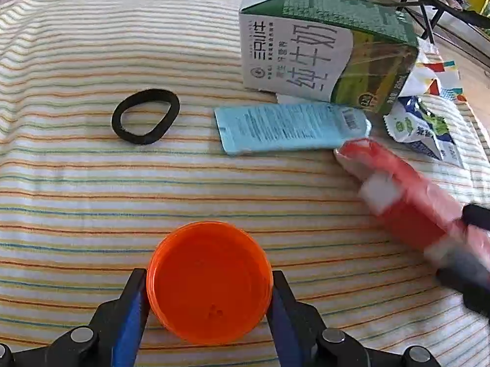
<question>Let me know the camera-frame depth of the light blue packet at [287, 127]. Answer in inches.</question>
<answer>7.0 inches</answer>
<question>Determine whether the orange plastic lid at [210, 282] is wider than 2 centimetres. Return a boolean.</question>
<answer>true</answer>
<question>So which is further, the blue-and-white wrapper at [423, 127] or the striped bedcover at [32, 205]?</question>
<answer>the blue-and-white wrapper</answer>
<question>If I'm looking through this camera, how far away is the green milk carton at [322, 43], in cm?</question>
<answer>14.1 centimetres</answer>
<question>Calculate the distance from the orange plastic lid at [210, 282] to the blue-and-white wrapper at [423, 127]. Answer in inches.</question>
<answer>8.0 inches</answer>
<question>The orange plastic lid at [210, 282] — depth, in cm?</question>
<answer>11.0 centimetres</answer>
